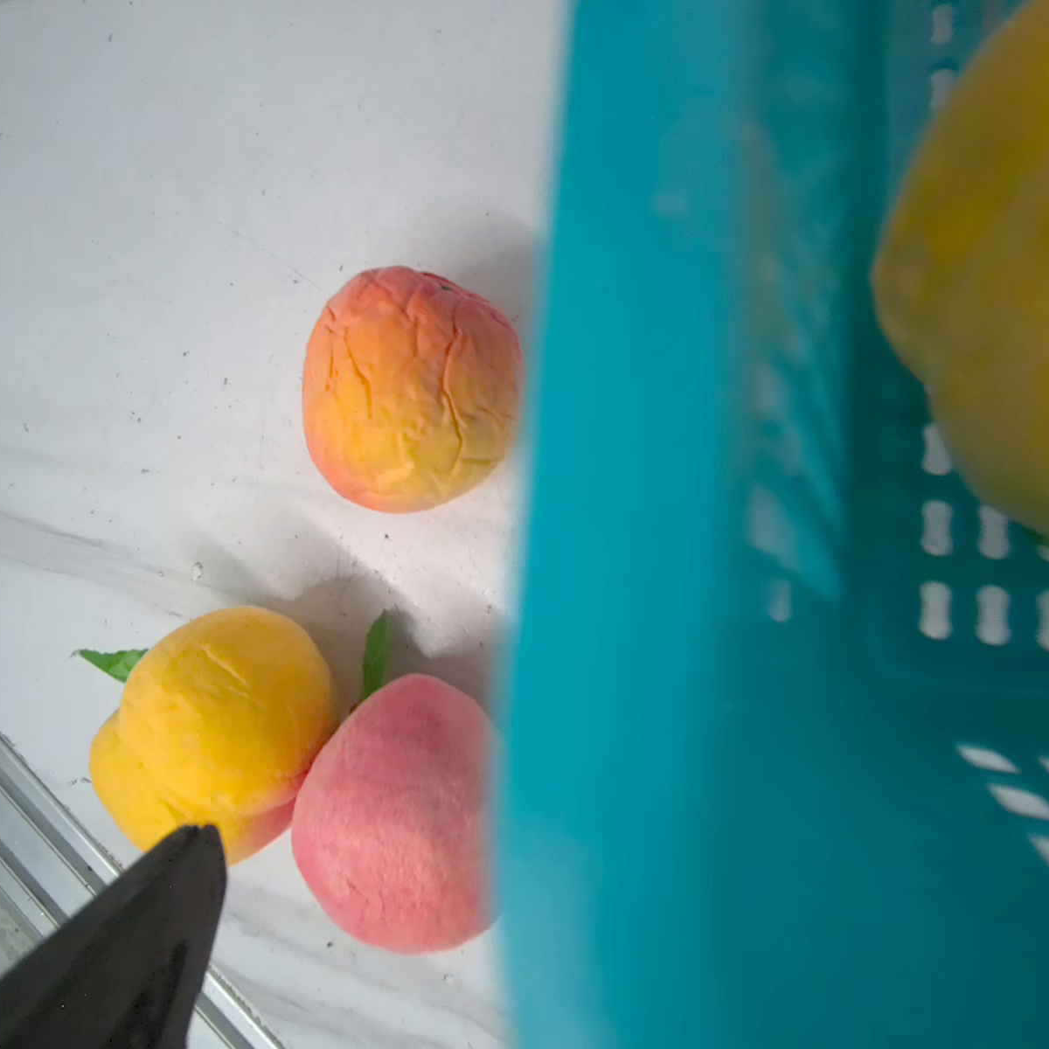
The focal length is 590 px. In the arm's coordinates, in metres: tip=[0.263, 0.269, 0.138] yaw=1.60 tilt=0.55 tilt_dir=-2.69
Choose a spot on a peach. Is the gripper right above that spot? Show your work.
Peach: pixel (416, 365)
Going straight down, the gripper lands at: (585, 689)
Gap right in the image ≈ -0.037 m
Gap up in the image ≈ 0.092 m
Image right, in the arm's axes = (cos(yaw), sin(yaw)) = (cos(1.60), sin(1.60)) = (-0.029, 1.000)
Image up, in the arm's axes = (-sin(yaw), cos(yaw)) = (-1.000, -0.029)
Move = gap right * image right + gap up * image up = -0.037 * (-0.029, 1.000) + 0.092 * (-1.000, -0.029) = (-0.091, -0.040) m
Goal = tip + move = (0.263, 0.269) + (-0.091, -0.040) = (0.172, 0.229) m
Distance to move = sqrt((-0.091)^2 + (-0.040)^2) = 0.099 m
Lined up (within 0.02 m)? 0.099 >= 0.02, so no
